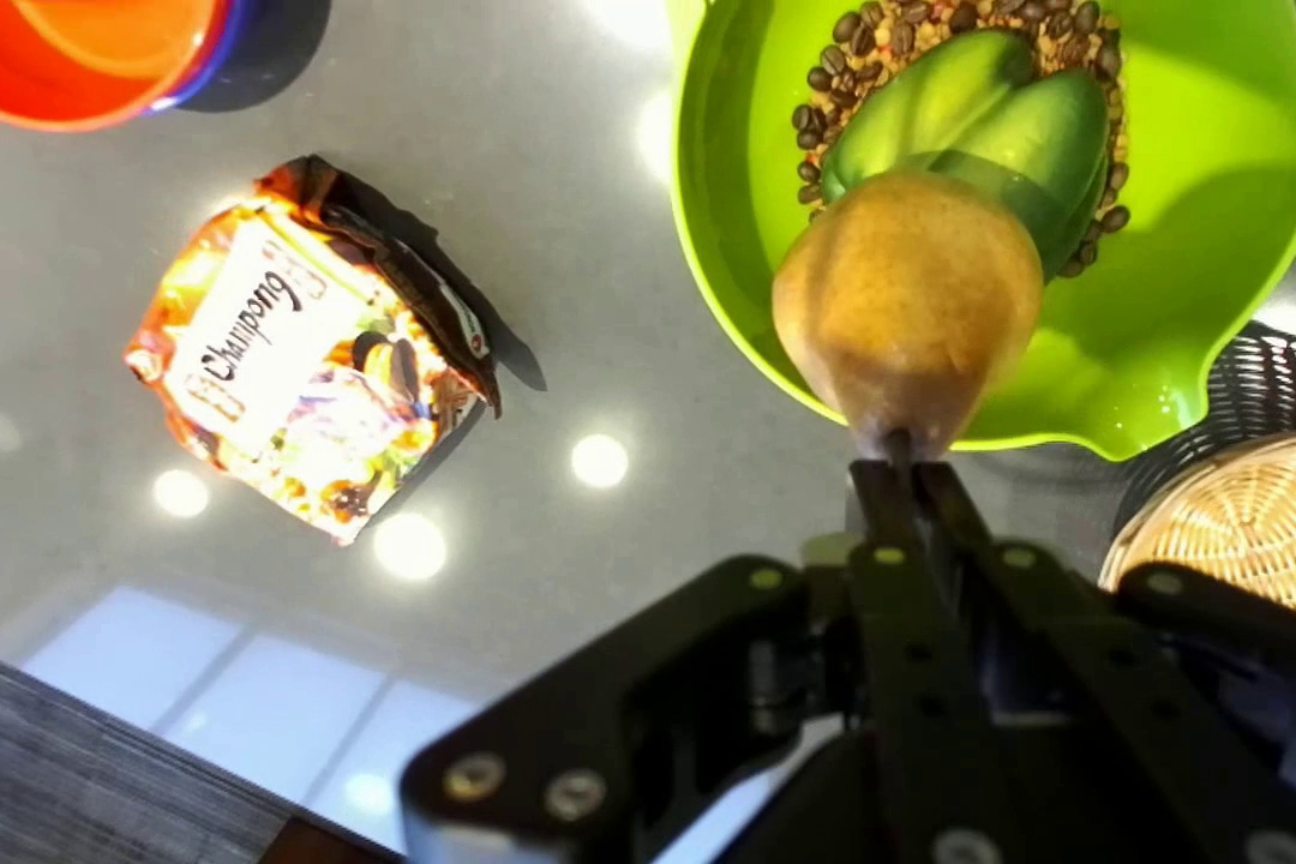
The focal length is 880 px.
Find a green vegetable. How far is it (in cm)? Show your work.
Pixel: (1037, 144)
Opposite edges: (867, 101), (1103, 181)
Apparent span = √((1103 − 867)² + (181 − 101)²) = 249 px
Actual span ≈ 8.5 cm
Depth = focal length × actual span ÷ apparent span = 880 × 8.5 ÷ 249 = 30.0 cm
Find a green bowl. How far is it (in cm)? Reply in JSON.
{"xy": [1235, 133], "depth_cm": 27.6}
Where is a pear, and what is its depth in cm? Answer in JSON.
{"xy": [911, 294], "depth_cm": 17.1}
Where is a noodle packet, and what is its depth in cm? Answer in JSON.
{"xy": [318, 349], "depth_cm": 36.7}
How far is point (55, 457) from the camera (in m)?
0.48
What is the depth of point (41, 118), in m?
0.31
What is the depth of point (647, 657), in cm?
10.2
